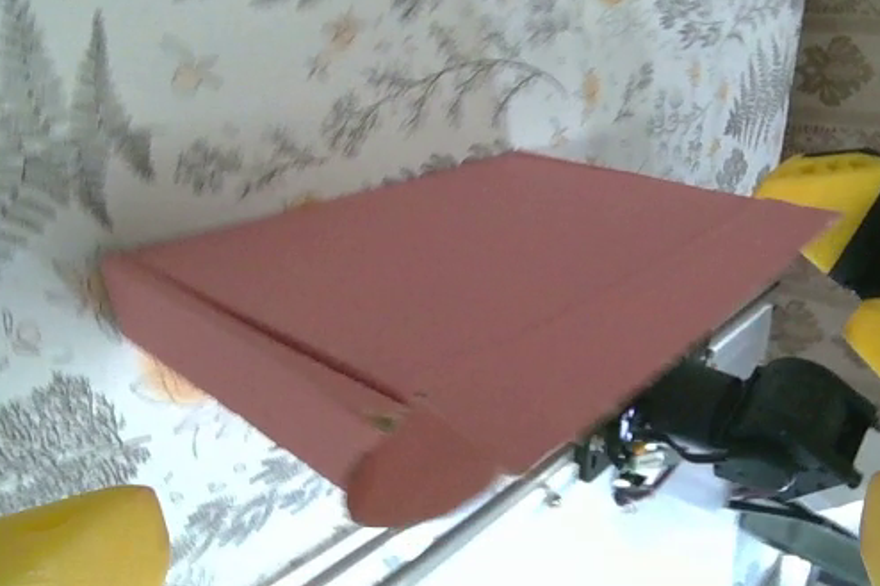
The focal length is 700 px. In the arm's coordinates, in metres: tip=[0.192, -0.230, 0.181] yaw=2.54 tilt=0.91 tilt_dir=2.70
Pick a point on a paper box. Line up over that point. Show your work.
Paper box: pixel (428, 332)
Where the gripper would land: (34, 268)
Offset right in the picture ≈ 0.041 m
Offset up in the picture ≈ -0.003 m
Picture right, in the arm's axes = (cos(yaw), sin(yaw)) = (cos(2.54), sin(2.54)) = (-0.824, 0.566)
Picture up, in the arm's axes = (-sin(yaw), cos(yaw)) = (-0.566, -0.824)
Move = offset right × picture right + offset up × picture up = 0.041 × (-0.824, 0.566) + (-0.003) × (-0.566, -0.824) = (-0.032, 0.026) m
Target = tip + move = (0.192, -0.230) + (-0.032, 0.026) = (0.160, -0.204) m
Distance to move = √((-0.032)² + 0.026²) = 0.041 m
Lined up before the move (within 0.02 m)? 0.041 ≥ 0.02, so no
